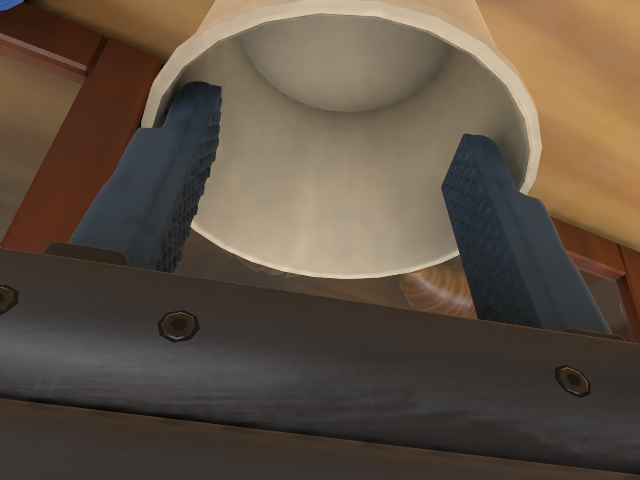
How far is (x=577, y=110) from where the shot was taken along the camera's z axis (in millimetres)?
344

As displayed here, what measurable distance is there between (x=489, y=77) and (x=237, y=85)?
0.088 meters

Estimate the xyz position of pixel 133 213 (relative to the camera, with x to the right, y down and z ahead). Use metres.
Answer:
(-0.034, -0.005, 0.092)

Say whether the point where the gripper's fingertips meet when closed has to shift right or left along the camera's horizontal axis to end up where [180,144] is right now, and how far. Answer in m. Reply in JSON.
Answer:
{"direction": "left", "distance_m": 0.036}

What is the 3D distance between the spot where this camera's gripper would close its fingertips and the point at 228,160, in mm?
45

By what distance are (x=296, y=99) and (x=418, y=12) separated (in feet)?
0.381

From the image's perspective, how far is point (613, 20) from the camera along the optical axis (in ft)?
0.952

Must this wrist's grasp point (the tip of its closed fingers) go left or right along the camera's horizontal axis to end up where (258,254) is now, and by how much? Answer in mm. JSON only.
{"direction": "left", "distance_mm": 27}

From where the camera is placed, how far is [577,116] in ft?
1.142

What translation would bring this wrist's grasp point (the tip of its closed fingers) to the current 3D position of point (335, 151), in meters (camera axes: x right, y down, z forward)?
(0.001, -0.006, 0.053)

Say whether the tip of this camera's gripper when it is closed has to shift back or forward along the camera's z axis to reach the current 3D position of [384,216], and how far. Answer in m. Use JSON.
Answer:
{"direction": "forward", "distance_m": 0.034}

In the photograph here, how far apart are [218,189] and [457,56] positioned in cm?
9.6

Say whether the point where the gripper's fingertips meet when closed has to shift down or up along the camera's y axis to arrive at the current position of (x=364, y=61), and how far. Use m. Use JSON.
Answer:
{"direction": "up", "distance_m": 0.038}

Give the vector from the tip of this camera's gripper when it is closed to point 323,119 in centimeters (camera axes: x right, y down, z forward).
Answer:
(-0.4, -2.0, 6.0)

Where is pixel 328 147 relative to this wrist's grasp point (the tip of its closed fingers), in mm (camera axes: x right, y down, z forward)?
(-2, -7, 54)

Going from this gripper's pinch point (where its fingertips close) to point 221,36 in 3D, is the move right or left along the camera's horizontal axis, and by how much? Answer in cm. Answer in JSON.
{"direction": "left", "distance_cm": 2.6}

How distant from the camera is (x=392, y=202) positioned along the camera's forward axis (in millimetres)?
185

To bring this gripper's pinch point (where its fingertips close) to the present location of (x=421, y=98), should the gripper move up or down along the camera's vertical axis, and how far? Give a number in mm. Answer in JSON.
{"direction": "up", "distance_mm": 25}

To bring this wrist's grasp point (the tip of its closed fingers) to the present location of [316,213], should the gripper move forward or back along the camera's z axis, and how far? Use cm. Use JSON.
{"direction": "forward", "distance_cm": 3.9}

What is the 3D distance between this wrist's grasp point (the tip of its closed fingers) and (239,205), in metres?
0.045
